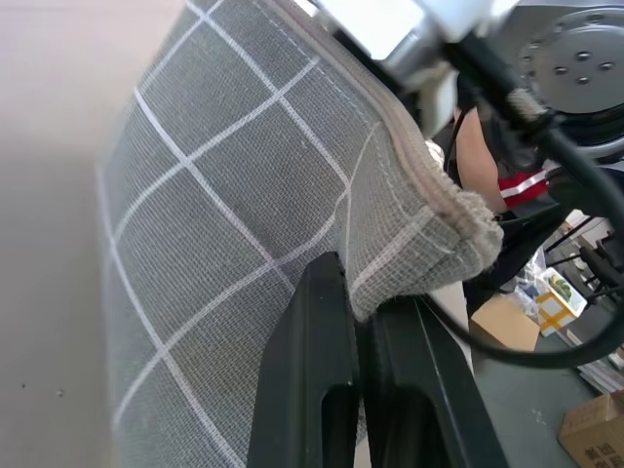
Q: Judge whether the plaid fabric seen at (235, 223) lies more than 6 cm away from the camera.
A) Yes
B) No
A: A) Yes
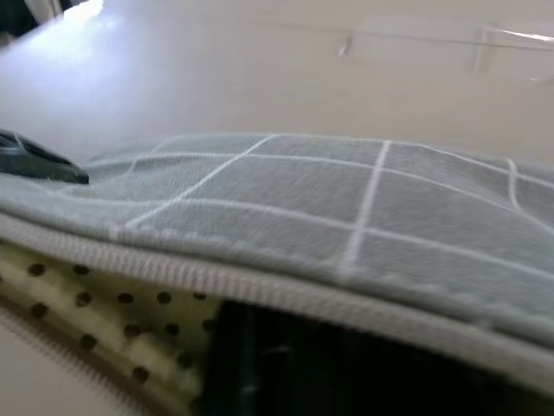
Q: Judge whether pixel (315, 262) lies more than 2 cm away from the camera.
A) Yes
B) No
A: A) Yes
